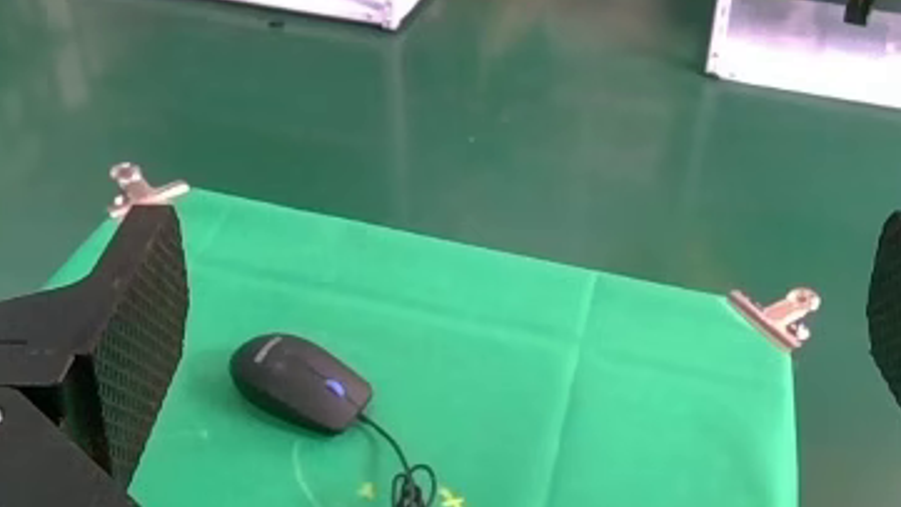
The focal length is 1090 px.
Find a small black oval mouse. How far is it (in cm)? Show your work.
Position in the image: (298, 383)
Edge pixels: (282, 419), (318, 347)
Apparent size = sqrt((318 - 282)**2 + (419 - 347)**2) = 80 px
Real size ~ 5.4 cm
Distance = focal length * real size / apparent size = 1090 * 5.4 / 80 = 73.6 cm
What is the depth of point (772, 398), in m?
0.786
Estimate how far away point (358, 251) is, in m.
0.904
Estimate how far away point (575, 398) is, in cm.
77.9
